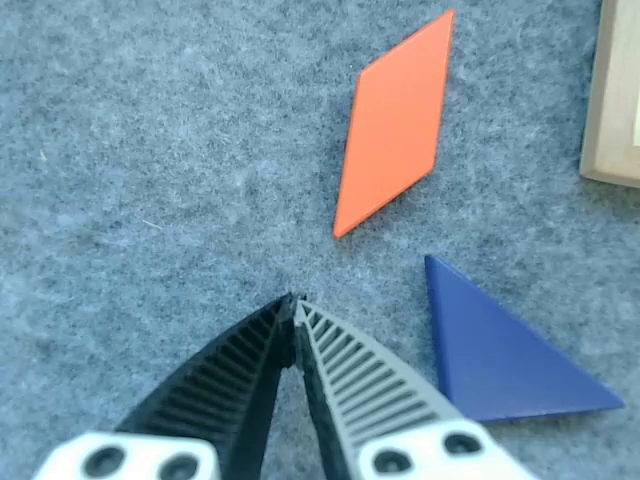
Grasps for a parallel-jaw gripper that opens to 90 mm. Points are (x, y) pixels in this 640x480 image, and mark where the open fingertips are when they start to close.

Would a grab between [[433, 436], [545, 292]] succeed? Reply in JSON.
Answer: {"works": true}

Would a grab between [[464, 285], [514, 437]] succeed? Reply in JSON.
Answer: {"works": false, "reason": "finger_hits_object"}

